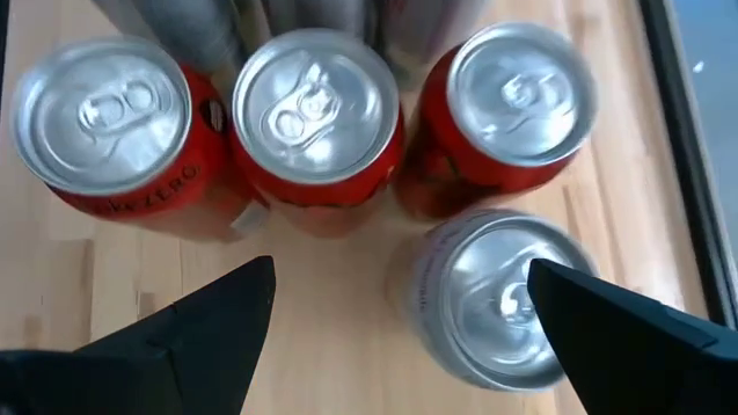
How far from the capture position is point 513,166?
5.11 inches

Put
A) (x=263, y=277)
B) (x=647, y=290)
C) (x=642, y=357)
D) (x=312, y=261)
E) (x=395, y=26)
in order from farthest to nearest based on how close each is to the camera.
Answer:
(x=647, y=290)
(x=312, y=261)
(x=395, y=26)
(x=263, y=277)
(x=642, y=357)

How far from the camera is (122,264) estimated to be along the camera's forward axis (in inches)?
14.42

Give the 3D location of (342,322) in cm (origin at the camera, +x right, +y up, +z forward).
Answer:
(-1.7, -7.4, 24.3)

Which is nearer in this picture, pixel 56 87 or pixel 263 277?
pixel 263 277

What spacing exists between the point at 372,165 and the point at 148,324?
0.256 feet

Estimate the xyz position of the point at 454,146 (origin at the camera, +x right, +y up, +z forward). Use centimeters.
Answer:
(3.1, 2.2, 13.3)

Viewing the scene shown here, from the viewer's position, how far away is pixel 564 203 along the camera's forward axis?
40.7cm

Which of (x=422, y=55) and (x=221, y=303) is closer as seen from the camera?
(x=221, y=303)

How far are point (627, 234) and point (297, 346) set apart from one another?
37.3cm

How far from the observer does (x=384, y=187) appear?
14.6 cm

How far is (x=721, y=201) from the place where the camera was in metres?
0.407

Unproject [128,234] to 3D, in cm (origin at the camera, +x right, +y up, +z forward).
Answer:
(-23.7, -2.7, 37.2)

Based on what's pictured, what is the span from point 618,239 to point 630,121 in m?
0.142

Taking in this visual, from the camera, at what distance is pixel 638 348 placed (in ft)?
0.224

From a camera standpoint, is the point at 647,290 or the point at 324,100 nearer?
the point at 324,100

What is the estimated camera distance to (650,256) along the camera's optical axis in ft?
1.321

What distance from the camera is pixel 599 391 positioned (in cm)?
7.9

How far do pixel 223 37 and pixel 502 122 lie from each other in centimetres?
14.8

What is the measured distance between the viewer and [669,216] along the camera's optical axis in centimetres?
41.2

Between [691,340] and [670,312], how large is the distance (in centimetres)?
1.2

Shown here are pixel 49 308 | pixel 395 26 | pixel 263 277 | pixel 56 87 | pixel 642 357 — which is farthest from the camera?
pixel 49 308

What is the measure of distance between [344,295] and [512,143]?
15.5 centimetres
